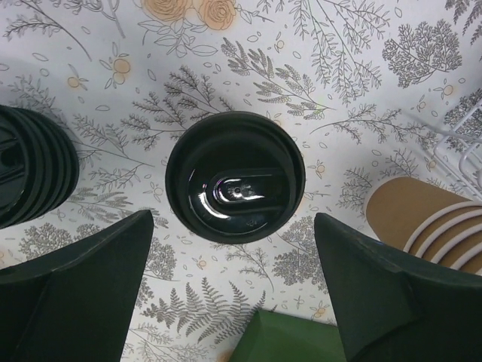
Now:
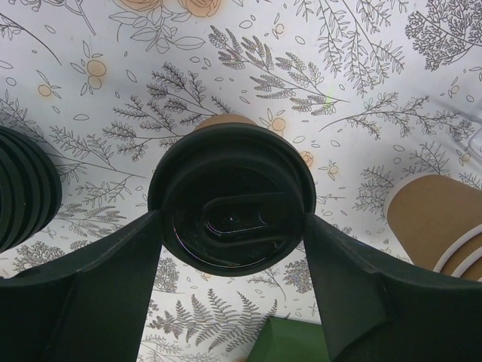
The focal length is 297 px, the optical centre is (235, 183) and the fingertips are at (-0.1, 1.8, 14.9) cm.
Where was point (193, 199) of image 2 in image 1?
[207, 169]
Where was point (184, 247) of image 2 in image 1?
[194, 213]
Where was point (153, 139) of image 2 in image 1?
[165, 131]
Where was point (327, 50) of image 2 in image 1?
[318, 65]
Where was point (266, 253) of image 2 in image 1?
[263, 222]
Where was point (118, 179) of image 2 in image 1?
[129, 167]
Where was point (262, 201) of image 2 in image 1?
[262, 176]
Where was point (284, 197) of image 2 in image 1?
[281, 174]
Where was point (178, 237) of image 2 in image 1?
[191, 203]
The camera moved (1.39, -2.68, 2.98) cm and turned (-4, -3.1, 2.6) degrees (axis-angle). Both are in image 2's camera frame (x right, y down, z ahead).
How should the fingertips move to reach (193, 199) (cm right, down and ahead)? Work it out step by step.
In image 1: (207, 169)
Lens distortion: small
With the camera's turn undone = (207, 169) rotated by (4, 3.1, -2.6) degrees = (222, 149)
Shift in y = 149 - 199 = -50 px
Pixels from centre = 149 - 183 = -34 px
Depth = (focal length × move down - pixels from centre × move ahead) / shift = (297 × (-2.68) - (-34) × 2.98) / (-50) = (-795.96 - (-101.32)) / (-50) = -694.64 / (-50) = 13.9 cm
Right of the camera = (x - centre x) × depth / focal length = (193 - 235) × 13.9 / 297 = -2.0 cm
Down from the camera = (y - centre y) × depth / focal length = (199 - 183) × 13.9 / 297 = 0.7 cm
Offset = (right, down, depth) - fingertips = (-2.0, 0.7, 13.9) - (-0.1, 1.8, 14.9) = (-1.9, -1.1, -1.0) cm
Would the fingertips close on that exact spot? maybe
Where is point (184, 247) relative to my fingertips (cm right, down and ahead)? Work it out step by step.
In image 1: (194, 213)
Lens distortion: small
With the camera's turn undone = (194, 213) rotated by (4, 3.1, -2.6) degrees = (211, 193)
Shift in y = 193 - 247 = -54 px
Pixels from centre = 193 - 183 = 10 px
Depth = (focal length × move down - pixels from centre × move ahead) / shift = (297 × (-2.68) - 10 × 2.98) / (-54) = (-795.96 - 29.8) / (-54) = -825.76 / (-54) = 15.3 cm
Right of the camera = (x - centre x) × depth / focal length = (184 - 235) × 15.3 / 297 = -2.6 cm
Down from the camera = (y - centre y) × depth / focal length = (247 - 183) × 15.3 / 297 = 3.3 cm
Offset = (right, down, depth) - fingertips = (-2.6, 3.3, 15.3) - (-0.1, 1.8, 14.9) = (-2.5, 1.5, 0.4) cm
Would the fingertips close on that exact spot? maybe
